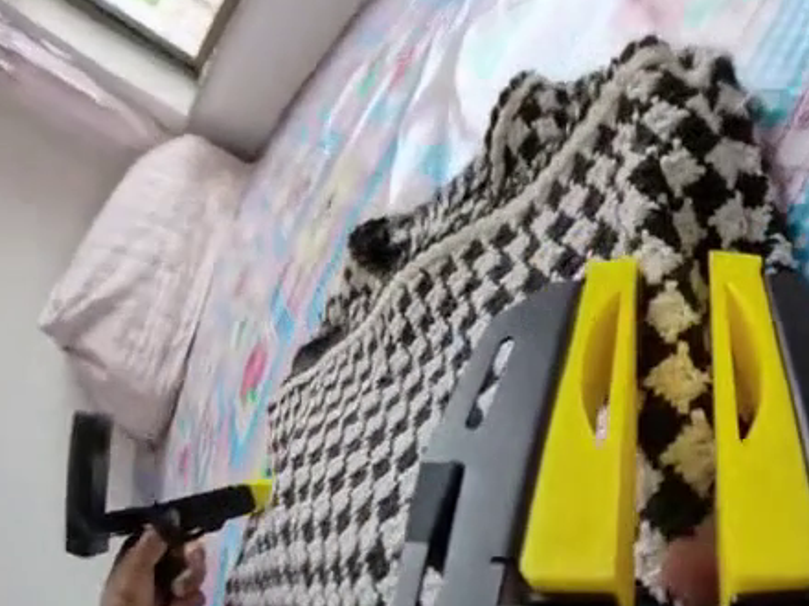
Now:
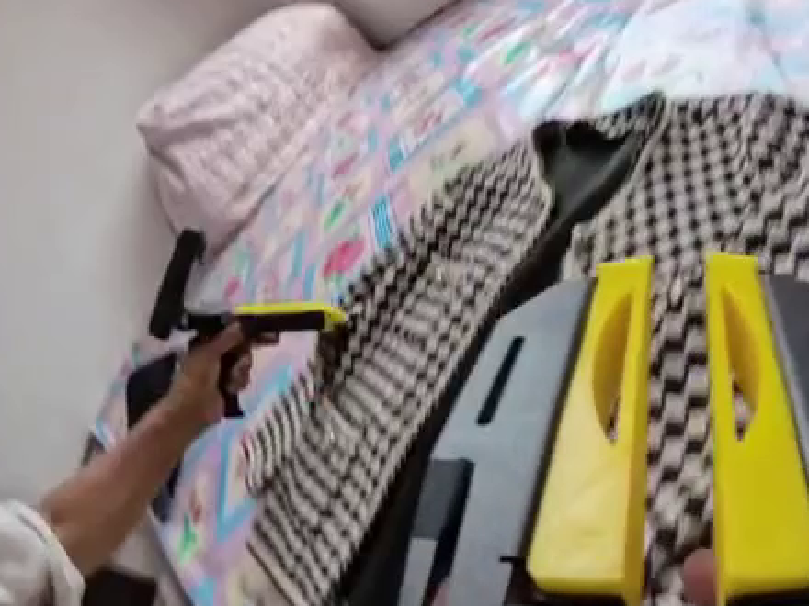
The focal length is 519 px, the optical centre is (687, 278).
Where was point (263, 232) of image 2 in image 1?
[194, 387]
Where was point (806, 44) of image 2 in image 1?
out of view
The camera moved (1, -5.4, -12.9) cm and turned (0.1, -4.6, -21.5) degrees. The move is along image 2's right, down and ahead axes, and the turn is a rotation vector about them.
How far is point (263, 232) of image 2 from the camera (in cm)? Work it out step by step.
In image 1: (194, 387)
Lens distortion: too large to triangulate
Depth by eye ≈ 111.5 cm
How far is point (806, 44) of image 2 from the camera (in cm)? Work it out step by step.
In image 1: out of view, so can't triangulate
Depth by eye ≈ 48.1 cm
